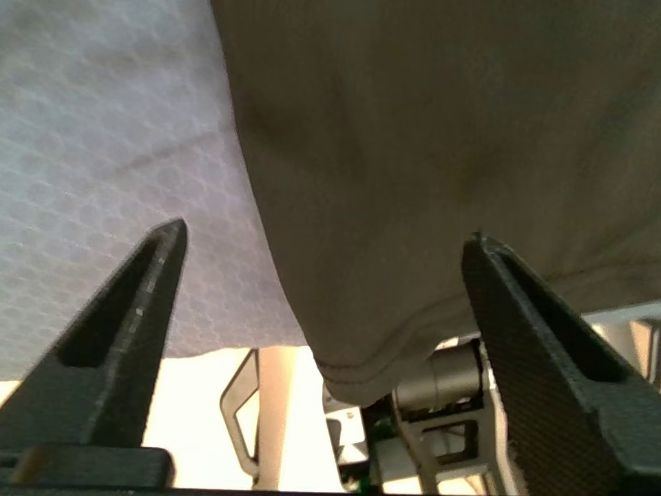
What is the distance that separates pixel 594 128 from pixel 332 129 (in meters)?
0.082

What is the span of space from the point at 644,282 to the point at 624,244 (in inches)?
0.73

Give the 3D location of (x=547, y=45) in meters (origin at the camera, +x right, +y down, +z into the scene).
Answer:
(0.061, -0.058, 0.133)

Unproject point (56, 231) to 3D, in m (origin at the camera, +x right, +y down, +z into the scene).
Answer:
(-0.085, -0.005, 0.131)

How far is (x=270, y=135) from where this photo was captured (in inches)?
5.05

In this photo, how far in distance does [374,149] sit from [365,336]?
2.71 inches

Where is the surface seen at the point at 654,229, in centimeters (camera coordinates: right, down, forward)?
(10.9, -0.6, 16.2)

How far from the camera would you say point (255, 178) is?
134 millimetres

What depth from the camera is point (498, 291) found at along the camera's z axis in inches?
4.31

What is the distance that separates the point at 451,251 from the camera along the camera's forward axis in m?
0.160

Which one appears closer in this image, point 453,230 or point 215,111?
point 215,111

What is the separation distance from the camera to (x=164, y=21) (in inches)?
4.42

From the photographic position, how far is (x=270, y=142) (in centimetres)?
12.9

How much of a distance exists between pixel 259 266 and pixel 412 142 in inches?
2.45

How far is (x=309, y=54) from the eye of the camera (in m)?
0.120

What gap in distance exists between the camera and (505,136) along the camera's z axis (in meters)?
0.143

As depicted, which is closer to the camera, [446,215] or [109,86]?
[109,86]

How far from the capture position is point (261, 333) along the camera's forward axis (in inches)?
6.61

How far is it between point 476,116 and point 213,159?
79 millimetres

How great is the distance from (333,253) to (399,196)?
2.8 centimetres
